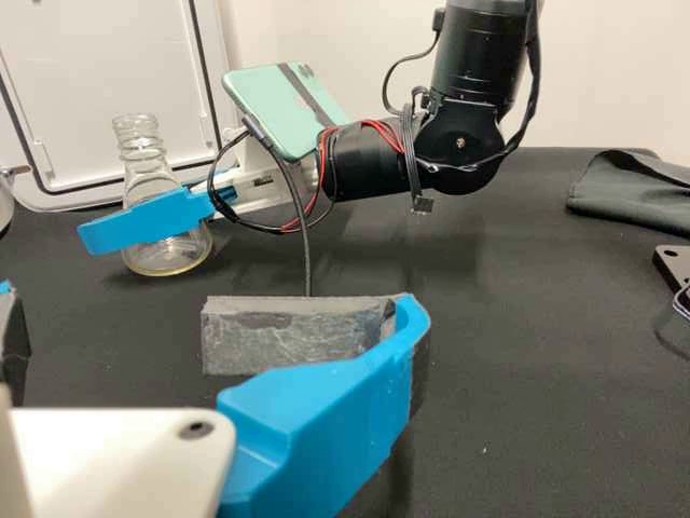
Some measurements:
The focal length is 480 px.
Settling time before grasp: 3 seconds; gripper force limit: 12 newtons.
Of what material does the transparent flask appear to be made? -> Clear glass
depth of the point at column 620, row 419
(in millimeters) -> Somewhere near 273 mm.
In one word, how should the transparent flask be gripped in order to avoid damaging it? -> Gently
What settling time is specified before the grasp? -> The specified settling time before the grasp is 3 seconds.
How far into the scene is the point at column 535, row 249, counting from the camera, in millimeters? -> Around 438 mm.
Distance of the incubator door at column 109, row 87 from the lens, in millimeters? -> Maybe 536 mm.
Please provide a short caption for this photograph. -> Robot arm beside a flask on a black surface
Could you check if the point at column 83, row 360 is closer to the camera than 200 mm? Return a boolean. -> False
